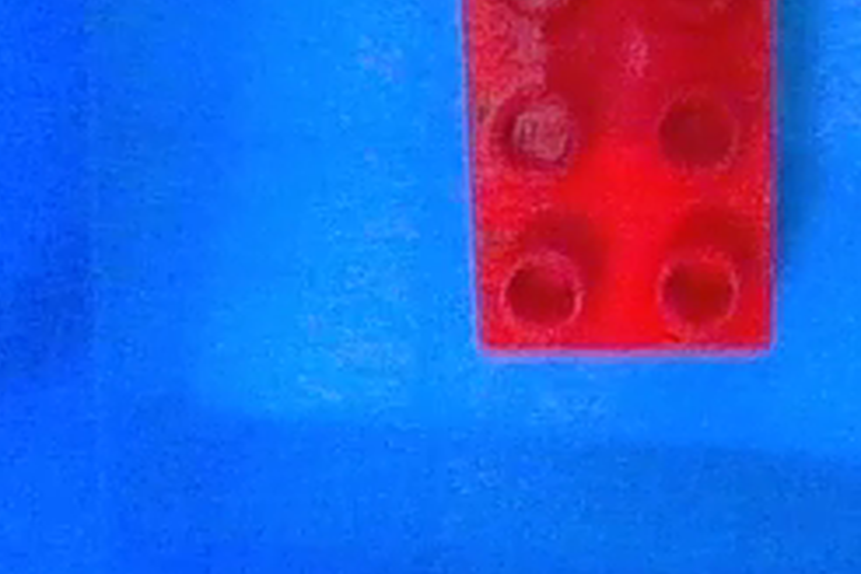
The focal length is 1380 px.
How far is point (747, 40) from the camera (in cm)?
14.1
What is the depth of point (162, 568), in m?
0.18
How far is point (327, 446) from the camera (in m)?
0.17
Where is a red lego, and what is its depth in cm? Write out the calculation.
Position in the image: (617, 36)
Opposite edges: (463, 41), (771, 37)
Apparent size = sqrt((771 - 463)**2 + (41 - 37)**2) = 308 px
Physical size ~ 3.2 cm
Distance = focal length * physical size / apparent size = 1380 * 3.2 / 308 = 14.3 cm
